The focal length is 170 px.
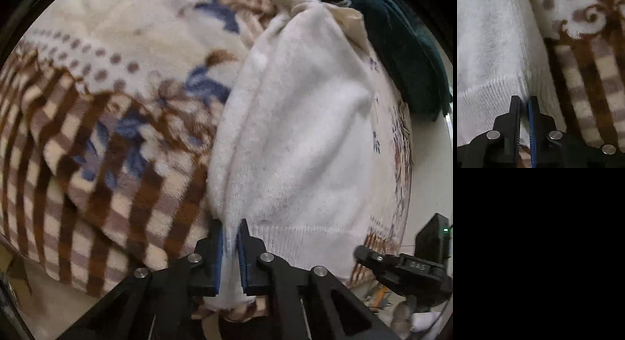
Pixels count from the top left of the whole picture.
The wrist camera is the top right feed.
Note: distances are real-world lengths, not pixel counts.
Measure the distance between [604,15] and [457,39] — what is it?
0.143m

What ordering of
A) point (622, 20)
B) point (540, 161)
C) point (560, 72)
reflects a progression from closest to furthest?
point (540, 161), point (622, 20), point (560, 72)

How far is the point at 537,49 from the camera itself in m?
0.130

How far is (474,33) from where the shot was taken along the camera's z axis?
0.147m

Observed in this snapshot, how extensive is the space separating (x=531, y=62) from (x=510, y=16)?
0.039 metres

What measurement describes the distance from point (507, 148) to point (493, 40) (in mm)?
94

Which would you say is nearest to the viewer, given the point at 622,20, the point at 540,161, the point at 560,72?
the point at 540,161

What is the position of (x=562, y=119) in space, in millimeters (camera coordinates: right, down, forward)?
(19, 33, 155)

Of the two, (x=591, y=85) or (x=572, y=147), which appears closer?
(x=572, y=147)

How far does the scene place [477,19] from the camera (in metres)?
0.141

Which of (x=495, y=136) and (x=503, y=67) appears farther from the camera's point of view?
(x=503, y=67)

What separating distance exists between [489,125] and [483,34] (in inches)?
3.64

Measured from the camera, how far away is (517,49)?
0.420ft

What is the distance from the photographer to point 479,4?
0.134m

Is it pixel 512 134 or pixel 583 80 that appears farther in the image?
pixel 583 80

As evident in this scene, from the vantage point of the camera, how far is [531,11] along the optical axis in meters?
0.124

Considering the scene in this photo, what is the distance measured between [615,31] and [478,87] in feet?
0.433

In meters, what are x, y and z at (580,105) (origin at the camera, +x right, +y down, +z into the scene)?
(0.033, 0.019, 0.146)

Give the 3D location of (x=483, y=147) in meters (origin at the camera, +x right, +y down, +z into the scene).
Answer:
(-0.026, 0.030, 0.074)

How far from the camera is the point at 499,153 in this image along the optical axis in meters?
0.076

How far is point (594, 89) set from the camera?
13.6cm

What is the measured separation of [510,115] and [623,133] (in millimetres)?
103

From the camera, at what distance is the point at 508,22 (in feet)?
0.416
